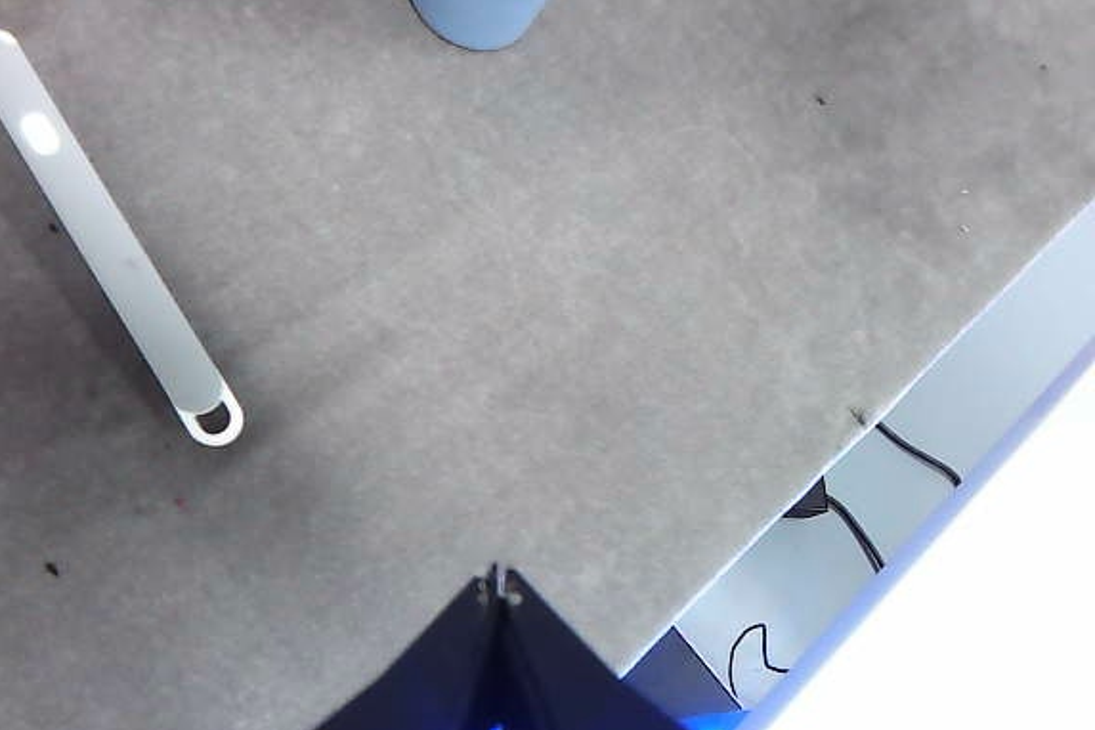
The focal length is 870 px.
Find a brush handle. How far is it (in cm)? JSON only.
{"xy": [98, 245], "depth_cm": 29.8}
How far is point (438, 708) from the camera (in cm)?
9.0
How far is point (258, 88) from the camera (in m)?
0.349
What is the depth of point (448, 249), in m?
0.349
